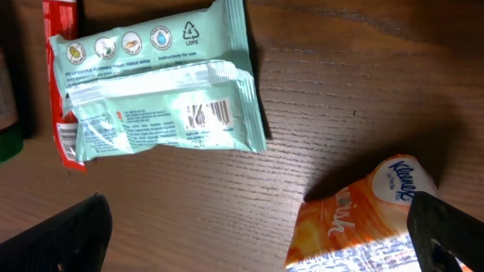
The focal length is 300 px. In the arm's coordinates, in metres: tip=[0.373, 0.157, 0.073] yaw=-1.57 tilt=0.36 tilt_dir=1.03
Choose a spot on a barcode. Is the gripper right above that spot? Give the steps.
Barcode: pixel (210, 113)
Spot straight below the gripper: (299, 137)
Offset right in the picture: about -0.047 m
Offset up in the picture: about 0.015 m
Picture right, in the arm's axes = (cos(yaw), sin(yaw)) = (cos(-1.57), sin(-1.57)) = (0.001, -1.000)
Picture up, in the arm's axes = (-sin(yaw), cos(yaw)) = (1.000, 0.001)
Move = offset right * picture right + offset up * picture up = -0.047 * (0.001, -1.000) + 0.015 * (1.000, 0.001) = (0.015, 0.047) m
Target = tip + move = (0.373, 0.157) + (0.015, 0.047) = (0.388, 0.204) m
Distance to move = sqrt(0.015^2 + 0.047^2) = 0.049 m
Lined up (within 0.02 m)? 0.049 >= 0.02, so no
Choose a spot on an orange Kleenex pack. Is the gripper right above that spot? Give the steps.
Orange Kleenex pack: pixel (350, 243)
Spot straight below the gripper: (299, 137)
Offset right in the picture: about 0.031 m
Offset up in the picture: about -0.026 m
Picture right, in the arm's axes = (cos(yaw), sin(yaw)) = (cos(-1.57), sin(-1.57)) = (0.001, -1.000)
Picture up, in the arm's axes = (-sin(yaw), cos(yaw)) = (1.000, 0.001)
Move = offset right * picture right + offset up * picture up = 0.031 * (0.001, -1.000) + (-0.026) * (1.000, 0.001) = (-0.026, -0.031) m
Target = tip + move = (0.373, 0.157) + (-0.026, -0.031) = (0.347, 0.126) m
Distance to move = sqrt((-0.026)^2 + (-0.031)^2) = 0.040 m
Lined up (within 0.02 m)? 0.040 >= 0.02, so no
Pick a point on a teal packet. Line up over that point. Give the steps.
Teal packet: pixel (185, 106)
Spot straight below the gripper: (299, 137)
Offset right in the picture: about -0.062 m
Offset up in the picture: about 0.018 m
Picture right, in the arm's axes = (cos(yaw), sin(yaw)) = (cos(-1.57), sin(-1.57)) = (0.001, -1.000)
Picture up, in the arm's axes = (-sin(yaw), cos(yaw)) = (1.000, 0.001)
Move = offset right * picture right + offset up * picture up = -0.062 * (0.001, -1.000) + 0.018 * (1.000, 0.001) = (0.018, 0.062) m
Target = tip + move = (0.373, 0.157) + (0.018, 0.062) = (0.391, 0.219) m
Distance to move = sqrt(0.018^2 + 0.062^2) = 0.065 m
Lined up to begin with (within 0.02 m)? 0.065 >= 0.02, so no
